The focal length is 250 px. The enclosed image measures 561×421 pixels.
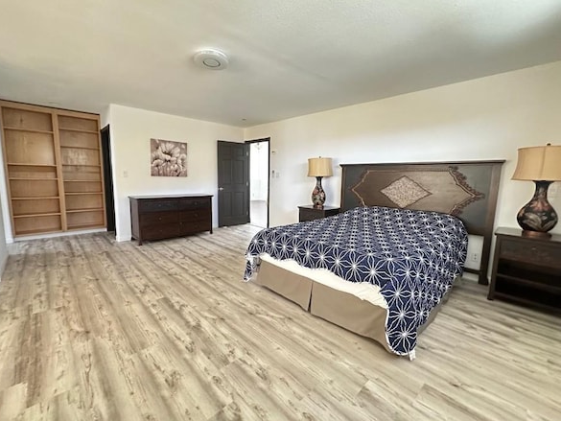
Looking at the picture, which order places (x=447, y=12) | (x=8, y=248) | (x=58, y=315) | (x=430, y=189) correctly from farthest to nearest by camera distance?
(x=8, y=248) → (x=430, y=189) → (x=58, y=315) → (x=447, y=12)

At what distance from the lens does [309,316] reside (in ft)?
7.25

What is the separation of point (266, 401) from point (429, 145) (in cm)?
324

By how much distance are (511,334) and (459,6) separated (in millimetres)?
2382

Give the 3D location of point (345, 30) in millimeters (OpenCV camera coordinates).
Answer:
(496, -1377, 1929)

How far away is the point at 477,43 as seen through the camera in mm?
2094

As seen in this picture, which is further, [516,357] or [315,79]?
[315,79]

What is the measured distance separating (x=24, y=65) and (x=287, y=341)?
3753 millimetres

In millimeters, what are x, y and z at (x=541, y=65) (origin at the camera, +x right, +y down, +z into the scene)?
(2517, -1401, 2474)

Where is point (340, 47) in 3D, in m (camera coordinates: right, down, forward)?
(0.52, -1.40, 2.18)

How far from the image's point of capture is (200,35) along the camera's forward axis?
2.02 m

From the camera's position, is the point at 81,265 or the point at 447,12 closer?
the point at 447,12

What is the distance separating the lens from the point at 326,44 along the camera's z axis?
2.13 metres

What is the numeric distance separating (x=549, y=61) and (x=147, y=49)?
3724 millimetres

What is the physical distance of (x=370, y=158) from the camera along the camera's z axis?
376 centimetres

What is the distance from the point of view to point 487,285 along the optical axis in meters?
2.84

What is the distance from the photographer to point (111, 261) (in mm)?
3407

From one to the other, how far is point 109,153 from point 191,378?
4721 mm

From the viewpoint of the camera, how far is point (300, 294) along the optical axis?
2326 millimetres

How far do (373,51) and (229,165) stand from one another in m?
3.98

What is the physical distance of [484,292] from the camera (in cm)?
267

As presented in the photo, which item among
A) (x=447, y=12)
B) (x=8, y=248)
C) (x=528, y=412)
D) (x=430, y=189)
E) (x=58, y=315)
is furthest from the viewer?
(x=8, y=248)

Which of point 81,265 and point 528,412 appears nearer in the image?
point 528,412
